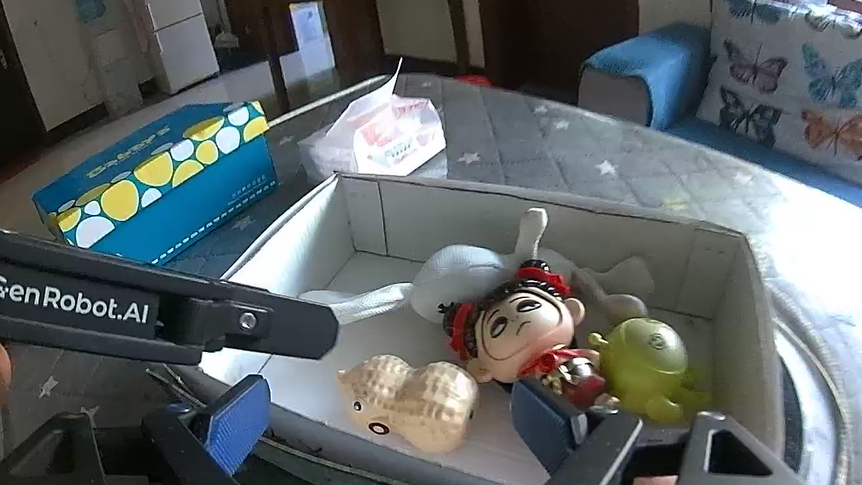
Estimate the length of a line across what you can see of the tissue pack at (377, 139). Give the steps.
Actual size ≈ 13.4 cm
Endpoints: (320, 176), (433, 104)
Size in pixels = √((433 − 320)² + (176 − 104)²) = 134 px
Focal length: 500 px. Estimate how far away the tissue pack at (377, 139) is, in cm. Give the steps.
Depth = focal length × actual size ÷ size in pixels = 500 × 13.4 ÷ 134 = 50.0 cm
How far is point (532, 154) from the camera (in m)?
0.486
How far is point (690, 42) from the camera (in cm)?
120.6
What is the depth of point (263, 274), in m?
0.291
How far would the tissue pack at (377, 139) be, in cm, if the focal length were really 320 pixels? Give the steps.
Depth = focal length × actual size ÷ size in pixels = 320 × 13.4 ÷ 134 = 32.0 cm
